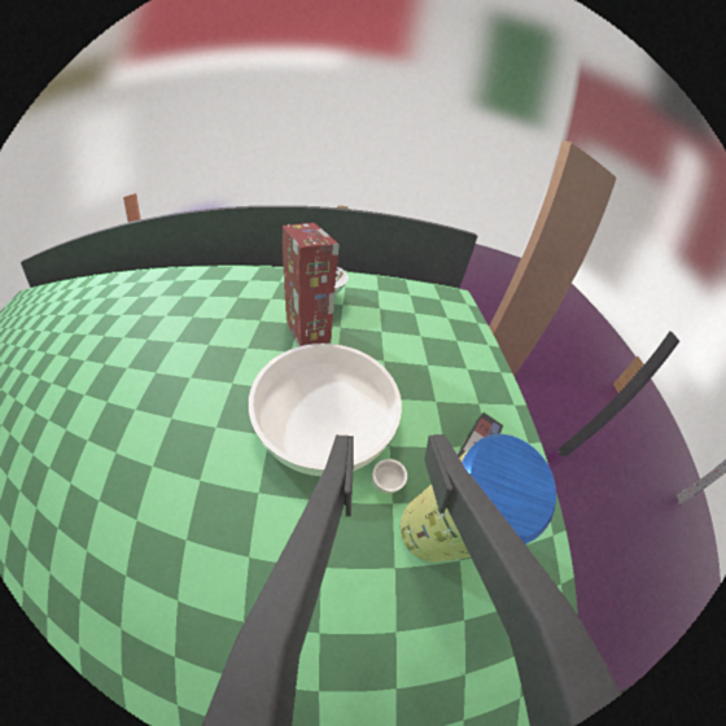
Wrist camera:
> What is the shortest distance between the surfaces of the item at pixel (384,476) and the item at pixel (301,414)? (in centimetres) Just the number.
0.6
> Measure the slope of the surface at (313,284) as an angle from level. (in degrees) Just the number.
90
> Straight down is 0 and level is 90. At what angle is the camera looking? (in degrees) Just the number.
45
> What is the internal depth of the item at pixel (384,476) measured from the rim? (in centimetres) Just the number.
1.1
